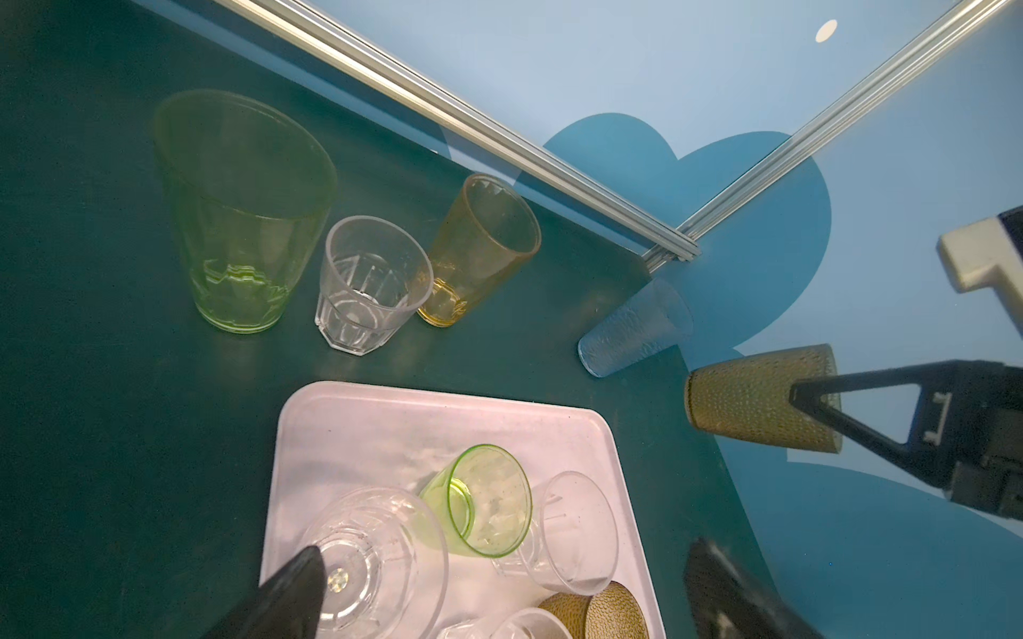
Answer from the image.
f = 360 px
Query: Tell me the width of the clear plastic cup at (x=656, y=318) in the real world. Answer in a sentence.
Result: The estimated width of the clear plastic cup at (x=656, y=318) is 7.2 cm.
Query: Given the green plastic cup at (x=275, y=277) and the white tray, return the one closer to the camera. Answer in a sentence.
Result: In the depth comparison of the green plastic cup at (x=275, y=277) and the white tray, the closer one is the green plastic cup.
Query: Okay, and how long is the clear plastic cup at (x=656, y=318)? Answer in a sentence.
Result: At full length, the clear plastic cup at (x=656, y=318) measures close to 14.9 cm.
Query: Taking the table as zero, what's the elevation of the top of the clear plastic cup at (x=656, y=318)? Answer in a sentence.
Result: The top of the clear plastic cup at (x=656, y=318) is 13.4 cm above the table.
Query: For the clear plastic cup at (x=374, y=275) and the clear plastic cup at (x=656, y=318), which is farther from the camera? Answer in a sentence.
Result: As for the clear plastic cup at (x=374, y=275) and the clear plastic cup at (x=656, y=318), the farther away is the clear plastic cup at (x=656, y=318).
